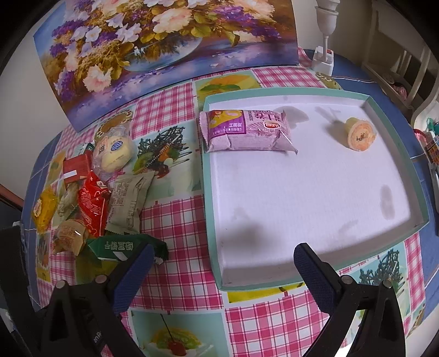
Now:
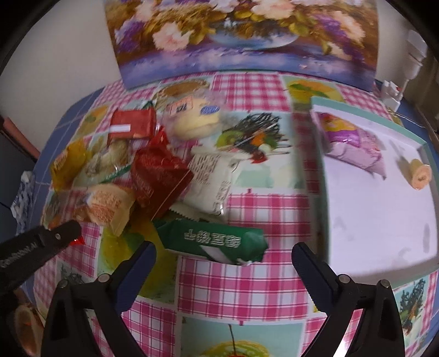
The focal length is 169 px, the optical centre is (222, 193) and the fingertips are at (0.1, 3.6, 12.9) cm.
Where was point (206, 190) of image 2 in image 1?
[122, 210]
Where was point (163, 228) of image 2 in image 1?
[93, 243]
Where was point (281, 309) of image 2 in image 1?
[197, 300]
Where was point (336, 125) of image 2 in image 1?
[216, 120]
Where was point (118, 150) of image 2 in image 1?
[73, 191]
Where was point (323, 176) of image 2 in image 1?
[203, 175]
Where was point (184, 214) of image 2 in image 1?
[114, 231]
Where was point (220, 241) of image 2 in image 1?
[122, 247]
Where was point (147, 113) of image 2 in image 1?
[84, 157]
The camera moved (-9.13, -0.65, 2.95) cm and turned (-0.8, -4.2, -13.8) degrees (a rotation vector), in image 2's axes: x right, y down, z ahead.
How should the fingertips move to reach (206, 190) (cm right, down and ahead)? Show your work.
In image 1: (122, 210)
Lens distortion: too large to triangulate
Estimated depth ≈ 14.9 cm
Right of the camera = (x - centre x) * depth / focal length = (206 - 222) * 14.9 / 169 = -1.4 cm
Down from the camera = (y - centre y) * depth / focal length = (190 - 193) * 14.9 / 169 = -0.3 cm
Offset = (right, down, depth) - fingertips = (-1.4, -0.3, 14.9) - (0.1, 3.6, 12.9) = (-1.5, -3.9, 2.0) cm
Is that point where the fingertips would close? no
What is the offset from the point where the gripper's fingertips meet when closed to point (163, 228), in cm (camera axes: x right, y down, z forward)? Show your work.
In image 1: (93, 243)
Lens distortion: too large to triangulate
Estimated depth ≈ 11.6 cm
Right of the camera ≈ -4.3 cm
Down from the camera ≈ 2.5 cm
Offset = (right, down, depth) - fingertips = (-4.3, 2.5, 11.6) - (0.1, 3.6, 12.9) = (-4.4, -1.1, -1.3) cm
Is that point where the fingertips would close? maybe
